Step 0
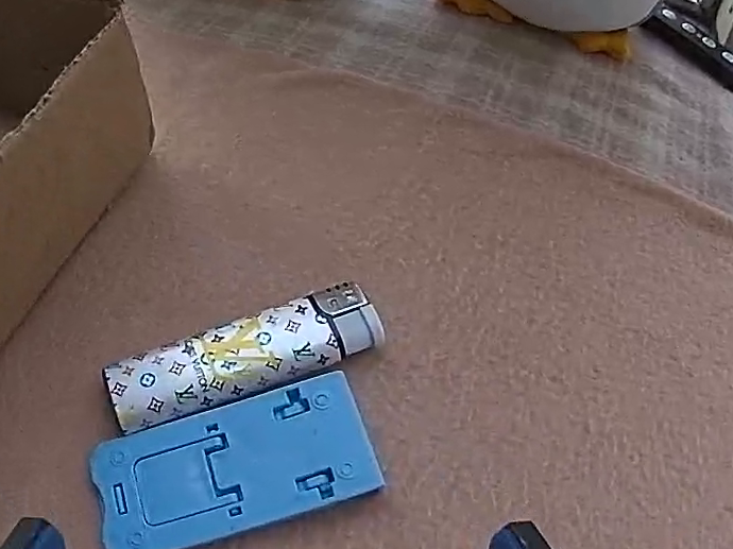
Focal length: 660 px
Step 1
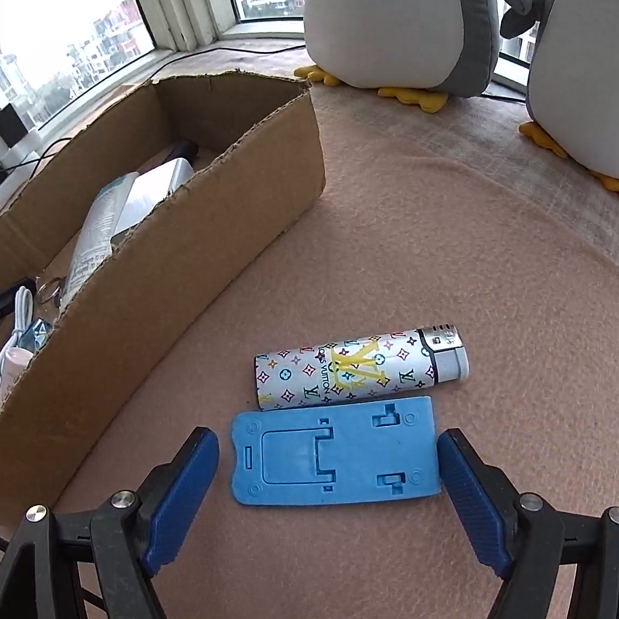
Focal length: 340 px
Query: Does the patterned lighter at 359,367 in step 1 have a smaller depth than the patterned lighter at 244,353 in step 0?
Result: yes
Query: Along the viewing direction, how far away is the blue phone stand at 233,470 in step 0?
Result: roughly 17.6 centimeters
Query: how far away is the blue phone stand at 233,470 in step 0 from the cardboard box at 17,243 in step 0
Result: roughly 9.2 centimeters
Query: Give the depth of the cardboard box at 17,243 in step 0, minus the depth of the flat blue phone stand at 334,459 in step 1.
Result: 6.8 centimeters
